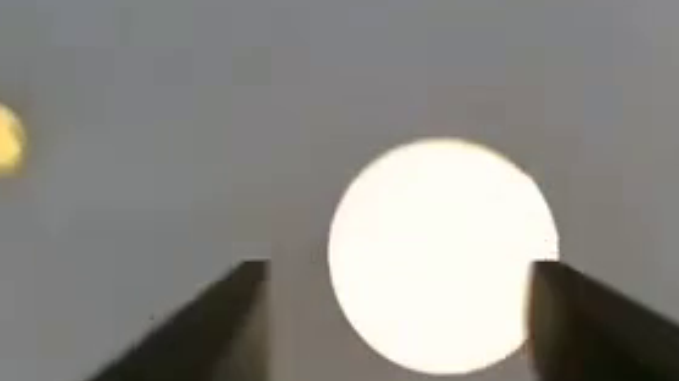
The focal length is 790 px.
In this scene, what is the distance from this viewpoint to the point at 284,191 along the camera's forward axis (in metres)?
0.217

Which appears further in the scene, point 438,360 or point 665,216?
point 665,216

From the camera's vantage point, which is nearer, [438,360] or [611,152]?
[438,360]

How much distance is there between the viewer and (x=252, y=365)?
3.47 inches

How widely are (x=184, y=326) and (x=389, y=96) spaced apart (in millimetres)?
144

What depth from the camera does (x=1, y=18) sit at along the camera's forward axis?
0.224 metres

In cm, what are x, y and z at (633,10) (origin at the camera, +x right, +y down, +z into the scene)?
(8.2, -5.0, 21.9)

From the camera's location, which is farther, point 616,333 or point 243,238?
point 243,238

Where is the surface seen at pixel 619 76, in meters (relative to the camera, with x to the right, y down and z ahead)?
(0.077, -0.031, 0.217)

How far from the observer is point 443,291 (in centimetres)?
14.8

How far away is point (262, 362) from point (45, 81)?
0.157 meters

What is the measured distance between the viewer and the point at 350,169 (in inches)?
8.55

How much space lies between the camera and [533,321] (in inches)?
4.19

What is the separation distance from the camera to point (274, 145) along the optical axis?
219 mm

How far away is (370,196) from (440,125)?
7.3cm

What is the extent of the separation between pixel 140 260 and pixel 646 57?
5.86 inches

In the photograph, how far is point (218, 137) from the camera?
0.719 ft
